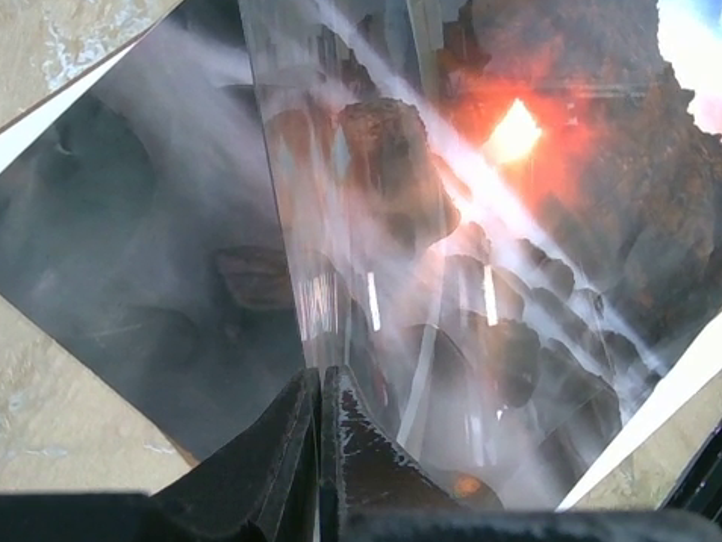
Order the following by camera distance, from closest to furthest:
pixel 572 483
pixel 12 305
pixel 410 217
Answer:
1. pixel 12 305
2. pixel 410 217
3. pixel 572 483

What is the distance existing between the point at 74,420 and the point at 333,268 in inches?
5.14

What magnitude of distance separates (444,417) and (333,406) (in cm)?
21.0

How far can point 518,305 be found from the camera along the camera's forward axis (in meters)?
0.323

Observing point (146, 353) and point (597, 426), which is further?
point (597, 426)

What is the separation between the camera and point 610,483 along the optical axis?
0.343 metres

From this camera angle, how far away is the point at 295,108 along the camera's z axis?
0.961 ft

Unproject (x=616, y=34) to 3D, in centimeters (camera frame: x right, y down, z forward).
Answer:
(13.0, -12.0, 32.9)

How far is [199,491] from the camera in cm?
7.9

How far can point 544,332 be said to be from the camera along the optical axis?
0.326 meters

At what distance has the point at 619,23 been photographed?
12.97 inches

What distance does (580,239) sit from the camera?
32.9cm

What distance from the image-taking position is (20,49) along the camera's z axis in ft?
0.879

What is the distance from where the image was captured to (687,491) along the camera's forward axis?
1.169 ft

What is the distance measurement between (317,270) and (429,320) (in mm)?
59

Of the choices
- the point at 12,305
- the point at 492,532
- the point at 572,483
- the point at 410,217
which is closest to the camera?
the point at 492,532

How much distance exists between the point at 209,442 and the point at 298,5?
200 millimetres

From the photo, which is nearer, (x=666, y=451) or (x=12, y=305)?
(x=12, y=305)

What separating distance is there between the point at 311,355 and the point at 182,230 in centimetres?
8.0

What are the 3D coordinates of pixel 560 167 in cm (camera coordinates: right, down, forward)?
(10.0, -5.2, 32.5)

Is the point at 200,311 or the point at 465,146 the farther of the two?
the point at 465,146

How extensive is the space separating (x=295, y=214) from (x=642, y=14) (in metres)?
0.207

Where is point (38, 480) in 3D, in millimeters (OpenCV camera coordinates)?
(-138, 90, 277)
